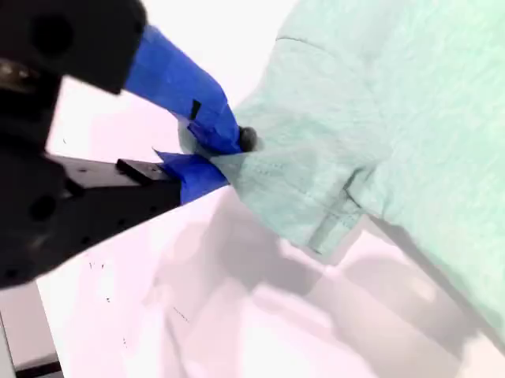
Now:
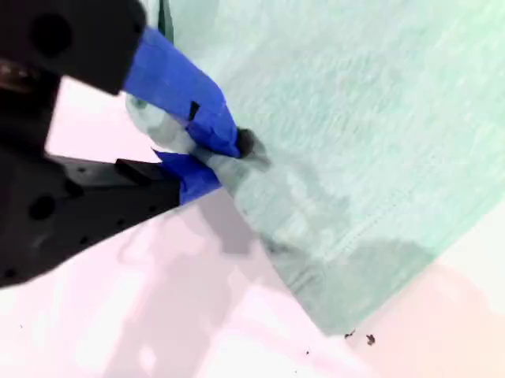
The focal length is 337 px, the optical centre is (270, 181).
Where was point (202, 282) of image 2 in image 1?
out of view
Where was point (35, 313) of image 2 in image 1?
out of view
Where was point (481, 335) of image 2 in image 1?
out of view
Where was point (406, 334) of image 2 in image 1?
out of view
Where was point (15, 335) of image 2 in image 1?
out of view
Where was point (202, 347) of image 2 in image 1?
out of view
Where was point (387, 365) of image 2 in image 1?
out of view
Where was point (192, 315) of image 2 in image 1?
out of view
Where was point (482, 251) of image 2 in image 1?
out of view
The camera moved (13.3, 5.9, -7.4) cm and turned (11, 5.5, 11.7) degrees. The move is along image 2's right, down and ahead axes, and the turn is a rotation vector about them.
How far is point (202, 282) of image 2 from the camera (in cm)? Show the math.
In image 1: out of view, so can't triangulate
Depth by eye ≈ 15.3 cm
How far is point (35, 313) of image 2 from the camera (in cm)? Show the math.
In image 1: out of view, so can't triangulate
Depth by eye ≈ 22.0 cm
